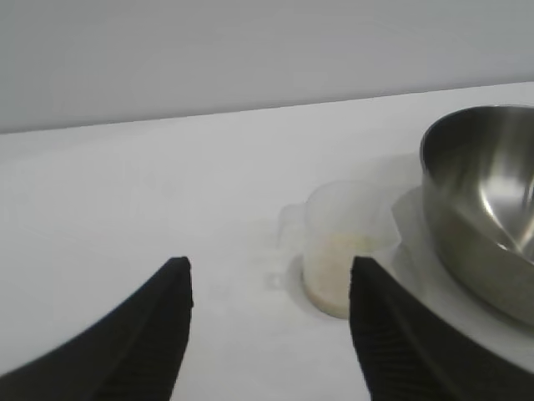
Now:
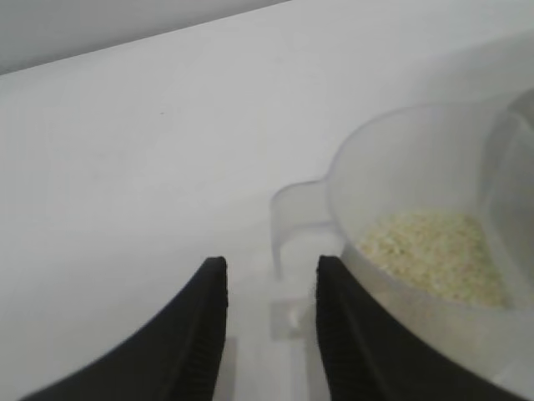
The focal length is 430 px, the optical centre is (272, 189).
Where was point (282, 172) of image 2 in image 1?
[276, 210]
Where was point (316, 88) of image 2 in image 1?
[301, 165]
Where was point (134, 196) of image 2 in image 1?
[188, 212]
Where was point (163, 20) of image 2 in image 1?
[206, 106]
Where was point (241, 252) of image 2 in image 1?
[250, 248]
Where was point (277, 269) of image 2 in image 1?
[270, 259]
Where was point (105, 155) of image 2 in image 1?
[169, 187]
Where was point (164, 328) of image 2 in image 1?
on the gripper
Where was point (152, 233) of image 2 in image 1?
[199, 233]
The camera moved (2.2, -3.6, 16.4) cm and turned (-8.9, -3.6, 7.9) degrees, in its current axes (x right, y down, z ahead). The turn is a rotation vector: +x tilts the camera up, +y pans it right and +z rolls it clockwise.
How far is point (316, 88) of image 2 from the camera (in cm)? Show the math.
Match in image 1: (301, 165)
Lens distortion: small
Corrected for the turn = (301, 165) rotated by (8.9, 3.6, -7.9) degrees = (321, 91)
Disparity in x = 321 - 316 = 5 px, too small to triangulate
Estimated depth: about 28.5 cm
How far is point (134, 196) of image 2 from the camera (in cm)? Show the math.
Match in image 1: (188, 212)
Lens distortion: small
Corrected for the turn = (188, 212) rotated by (8.9, 3.6, -7.9) degrees = (215, 155)
Disparity in x = 215 - 134 = 81 px
Pixels from centre = 215 - 272 = -57 px
Depth = (focal length * move right - pixels from centre * move ahead) / disparity = (430 * 2.2 - (-57) * 16.4) / 81 = (946 - (-934.8)) / 81 = 1880.8 / 81 = 23.2 cm
